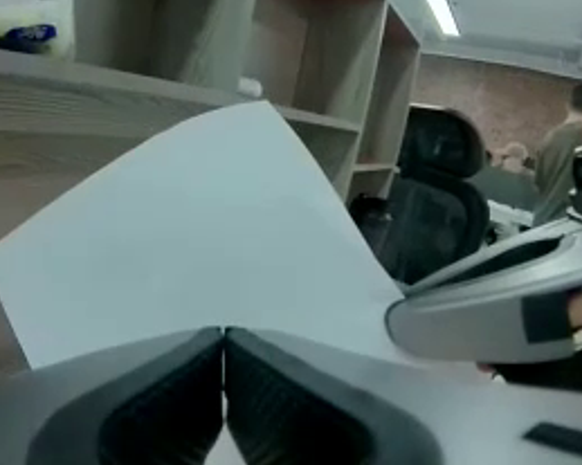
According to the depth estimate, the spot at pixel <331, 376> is 0.08 m from the camera.
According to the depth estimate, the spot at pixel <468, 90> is 4.68 m from the camera.
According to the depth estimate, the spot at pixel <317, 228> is 0.17 m from the camera.
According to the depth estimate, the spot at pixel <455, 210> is 0.76 m from the camera.
